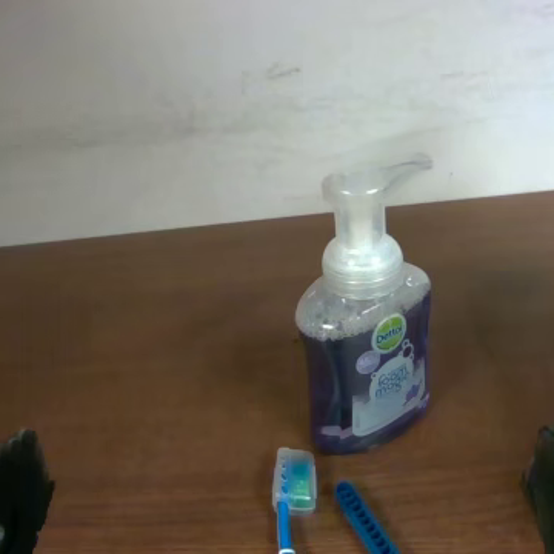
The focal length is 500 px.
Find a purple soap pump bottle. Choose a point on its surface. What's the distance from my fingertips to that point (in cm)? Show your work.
Where the fingertips would meet: at (286, 455), depth ~ 9.5 cm
Purple soap pump bottle: at (363, 307), depth ~ 25.4 cm
Forward = object depth - fingertip depth = 25.4 - 9.5 = 15.9 cm
Right of the fingertips ~ 3.8 cm
Down from the fingertips ~ -1.9 cm
Distance = sqrt(forward**2 + right**2 + down**2) = sqrt(15.9**2 + 3.8**2 + (-1.9)**2) = 16.5 cm
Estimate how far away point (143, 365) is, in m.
0.407
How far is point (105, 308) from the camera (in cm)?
49.2
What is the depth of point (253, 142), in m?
0.590
